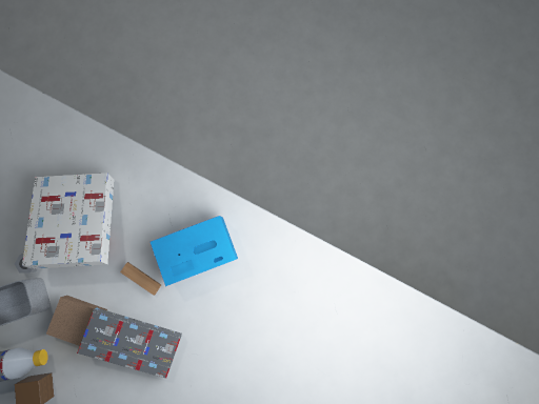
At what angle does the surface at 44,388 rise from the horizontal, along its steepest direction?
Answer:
Approximately 89 deg
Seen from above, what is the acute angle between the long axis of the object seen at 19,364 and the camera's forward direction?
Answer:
Approximately 76 deg
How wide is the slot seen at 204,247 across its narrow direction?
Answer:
Approximately 16 millimetres
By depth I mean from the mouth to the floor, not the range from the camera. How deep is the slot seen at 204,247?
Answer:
Approximately 7 millimetres
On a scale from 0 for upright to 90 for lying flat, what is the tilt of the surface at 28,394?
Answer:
Approximately 90 deg
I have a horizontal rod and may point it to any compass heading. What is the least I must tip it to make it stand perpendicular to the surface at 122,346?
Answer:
Approximately 80 deg
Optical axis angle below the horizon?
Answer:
Approximately 84 deg
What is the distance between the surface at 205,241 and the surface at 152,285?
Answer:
Approximately 159 millimetres
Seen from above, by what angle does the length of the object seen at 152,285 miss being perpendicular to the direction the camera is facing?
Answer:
Approximately 34 deg
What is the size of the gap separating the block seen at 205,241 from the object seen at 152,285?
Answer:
Approximately 23 millimetres
